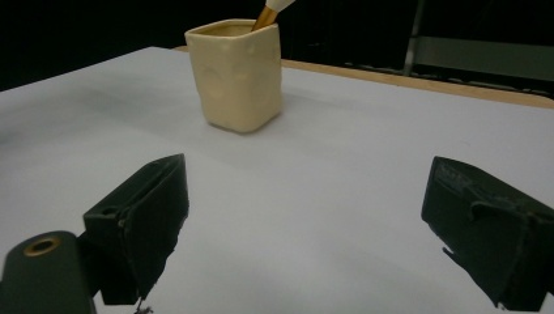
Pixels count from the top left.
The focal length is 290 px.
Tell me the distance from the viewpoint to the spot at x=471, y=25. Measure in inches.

roughly 61.5 inches

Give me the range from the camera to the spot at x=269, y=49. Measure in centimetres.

roughly 30.5 centimetres

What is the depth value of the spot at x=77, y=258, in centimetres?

roughly 5.5 centimetres

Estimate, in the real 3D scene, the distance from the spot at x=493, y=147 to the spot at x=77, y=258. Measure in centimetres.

roughly 35.1 centimetres

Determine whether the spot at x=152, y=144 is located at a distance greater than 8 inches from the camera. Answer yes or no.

yes

